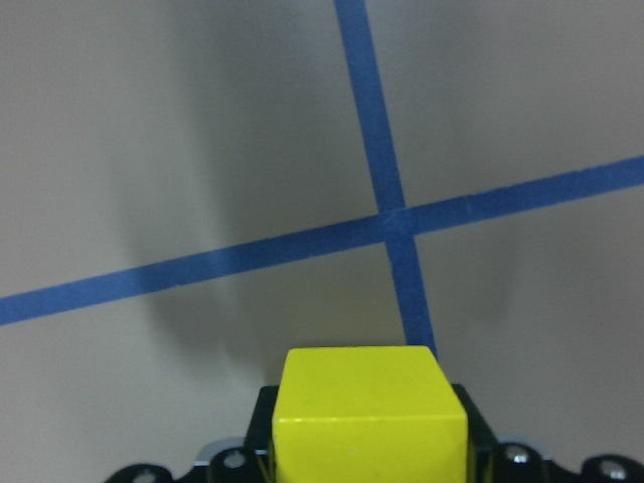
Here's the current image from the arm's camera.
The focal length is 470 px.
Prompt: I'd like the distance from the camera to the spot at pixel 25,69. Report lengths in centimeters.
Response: 16.0 cm

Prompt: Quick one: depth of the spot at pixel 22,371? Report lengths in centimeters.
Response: 17.2 cm

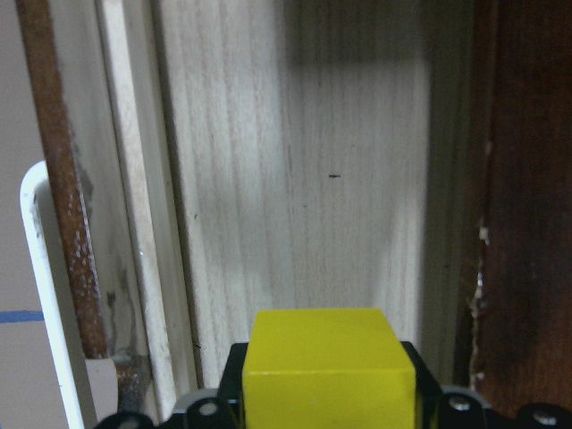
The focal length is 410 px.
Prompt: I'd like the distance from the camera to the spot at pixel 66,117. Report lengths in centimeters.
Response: 12.0 cm

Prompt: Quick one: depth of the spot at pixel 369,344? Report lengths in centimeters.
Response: 13.4 cm

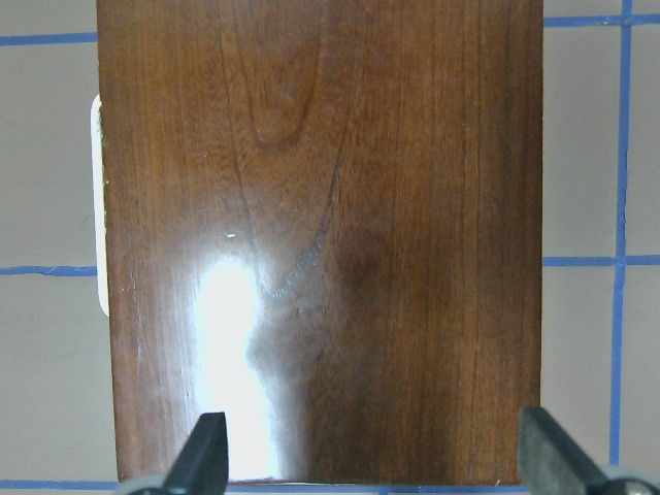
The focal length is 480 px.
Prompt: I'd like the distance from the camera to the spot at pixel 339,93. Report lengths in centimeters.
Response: 27.7 cm

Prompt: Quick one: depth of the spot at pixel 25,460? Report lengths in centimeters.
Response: 52.2 cm

